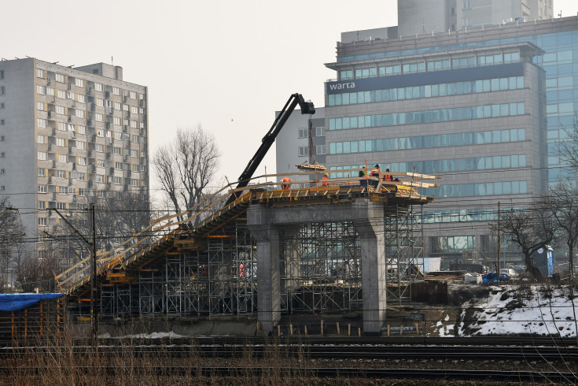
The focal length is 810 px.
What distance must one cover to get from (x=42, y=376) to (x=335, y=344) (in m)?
17.9

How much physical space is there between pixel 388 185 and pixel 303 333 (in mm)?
10352

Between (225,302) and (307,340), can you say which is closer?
(307,340)

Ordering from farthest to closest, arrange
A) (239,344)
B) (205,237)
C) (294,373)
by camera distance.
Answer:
(205,237) > (239,344) > (294,373)

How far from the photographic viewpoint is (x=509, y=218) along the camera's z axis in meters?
61.8

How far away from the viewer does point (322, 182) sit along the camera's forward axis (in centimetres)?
4891

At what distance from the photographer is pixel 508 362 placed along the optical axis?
29938 mm

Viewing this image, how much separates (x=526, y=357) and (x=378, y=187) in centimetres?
1821

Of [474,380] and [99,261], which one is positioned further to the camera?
[99,261]

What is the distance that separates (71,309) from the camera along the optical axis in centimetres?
5431

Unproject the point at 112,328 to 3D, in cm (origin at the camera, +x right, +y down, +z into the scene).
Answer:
(-1135, 874, 5241)

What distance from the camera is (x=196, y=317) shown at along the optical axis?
51750mm

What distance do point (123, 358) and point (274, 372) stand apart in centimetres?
477

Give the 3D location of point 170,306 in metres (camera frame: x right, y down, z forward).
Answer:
(-8.04, 7.64, 55.06)

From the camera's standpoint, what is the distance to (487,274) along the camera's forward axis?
207ft

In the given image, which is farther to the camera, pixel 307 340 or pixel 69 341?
pixel 307 340

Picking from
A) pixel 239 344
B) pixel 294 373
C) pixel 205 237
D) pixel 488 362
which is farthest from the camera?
pixel 205 237

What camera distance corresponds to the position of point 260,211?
160 feet

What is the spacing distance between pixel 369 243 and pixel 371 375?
64.4ft

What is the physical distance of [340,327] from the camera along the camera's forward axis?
48250 mm

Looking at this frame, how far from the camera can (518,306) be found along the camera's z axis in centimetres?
4684

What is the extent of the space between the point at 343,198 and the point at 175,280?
1334 cm

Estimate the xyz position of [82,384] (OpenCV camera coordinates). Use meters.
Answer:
(-6.35, 5.87, 25.05)
